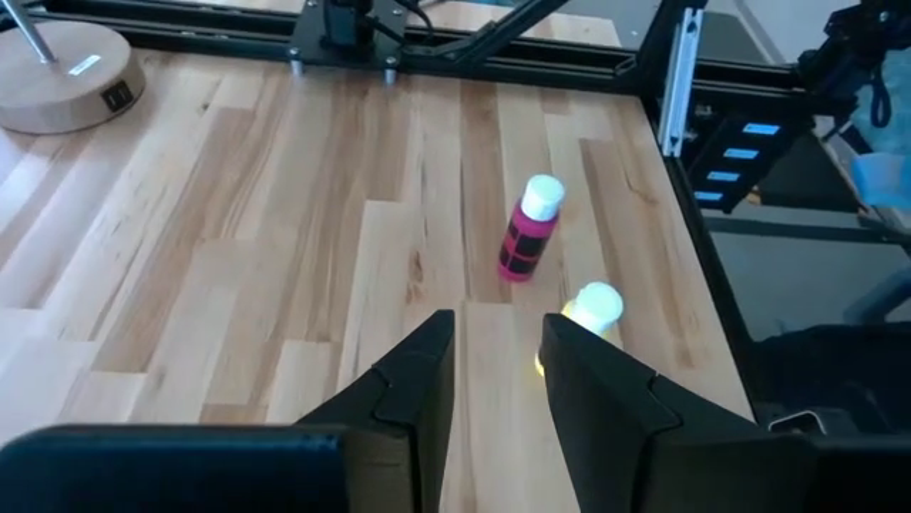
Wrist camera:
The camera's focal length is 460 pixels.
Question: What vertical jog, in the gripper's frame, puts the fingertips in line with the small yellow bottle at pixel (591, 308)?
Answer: down: 6.5 centimeters

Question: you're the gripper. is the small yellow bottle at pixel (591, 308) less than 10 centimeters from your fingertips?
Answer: no

